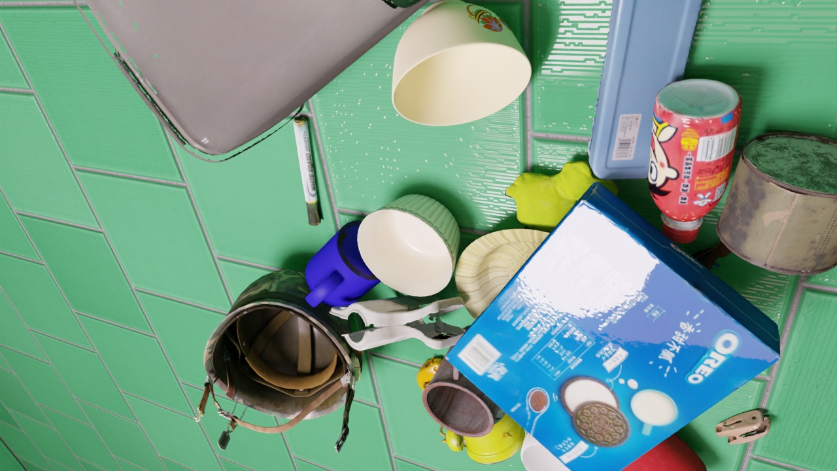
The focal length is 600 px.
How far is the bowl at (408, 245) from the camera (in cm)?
67.2
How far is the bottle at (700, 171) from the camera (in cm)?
48.3
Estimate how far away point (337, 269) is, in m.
0.682
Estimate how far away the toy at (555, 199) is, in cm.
57.7
